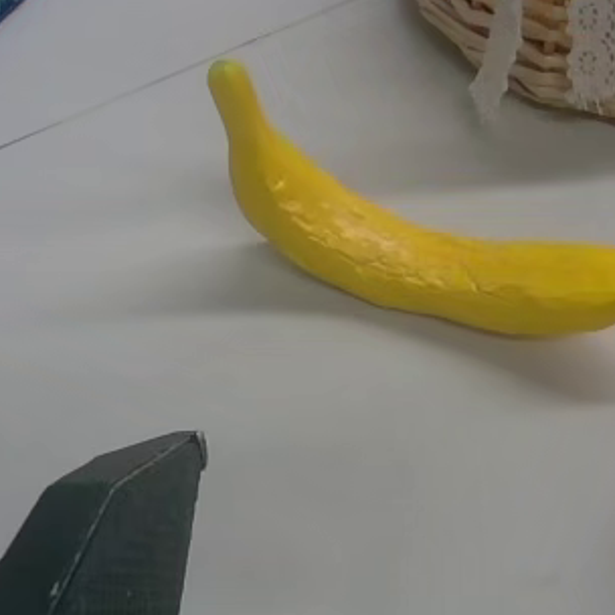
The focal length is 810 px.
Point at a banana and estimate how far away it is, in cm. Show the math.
Pixel: (504, 288)
Endpoints: (229, 147), (606, 325)
Span in pixels = √((606 − 229)² + (325 − 147)²) = 417 px
True span ≈ 13.1 cm
Depth = focal length × true span ÷ span in pixels = 810 × 13.1 ÷ 417 = 25.4 cm
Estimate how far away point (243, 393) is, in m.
0.247
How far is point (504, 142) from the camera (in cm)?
31.2
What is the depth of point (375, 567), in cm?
21.6
